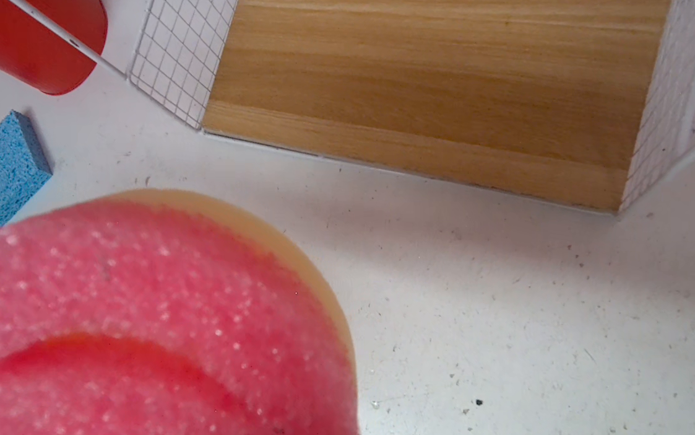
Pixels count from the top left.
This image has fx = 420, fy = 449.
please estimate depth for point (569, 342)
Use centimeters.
23.7 cm.

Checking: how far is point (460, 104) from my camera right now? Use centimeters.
27.2 cm.

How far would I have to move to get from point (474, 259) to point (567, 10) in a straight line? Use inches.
5.9 in.

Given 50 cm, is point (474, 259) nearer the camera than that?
Yes.

